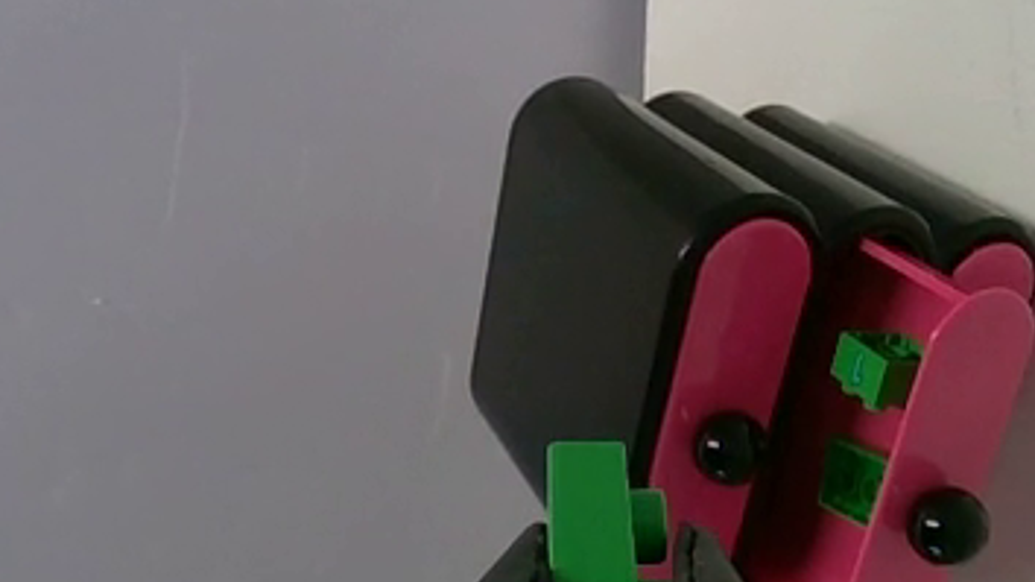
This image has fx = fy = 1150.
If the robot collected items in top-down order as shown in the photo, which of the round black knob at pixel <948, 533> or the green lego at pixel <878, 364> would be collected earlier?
the green lego
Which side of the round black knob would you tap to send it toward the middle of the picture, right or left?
right
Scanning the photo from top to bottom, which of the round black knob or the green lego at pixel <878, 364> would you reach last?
the round black knob
